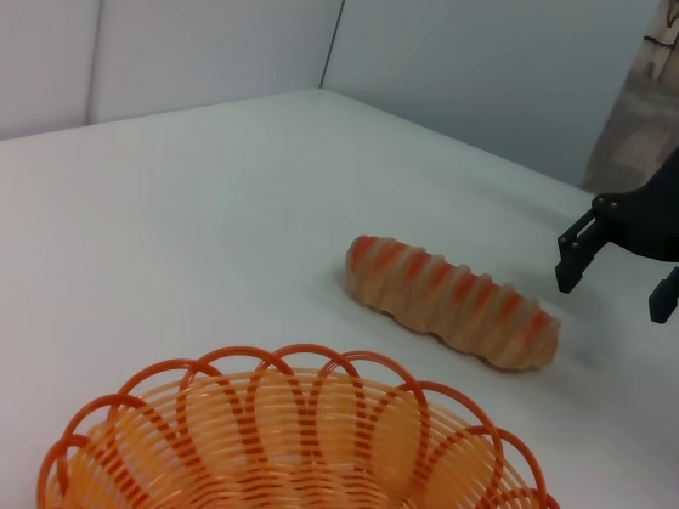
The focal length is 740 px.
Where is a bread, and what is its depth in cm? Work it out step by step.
Position in the image: (453, 300)
Opposite edges: (346, 255), (555, 351)
Size in pixels = √((555 - 346)² + (351 - 255)²) = 230 px
True size ≈ 14.0 cm
Depth = focal length · true size / size in pixels = 740 · 14.0 / 230 = 45.0 cm
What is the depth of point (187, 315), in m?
0.40
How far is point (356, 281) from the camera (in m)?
0.47
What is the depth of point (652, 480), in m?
0.39
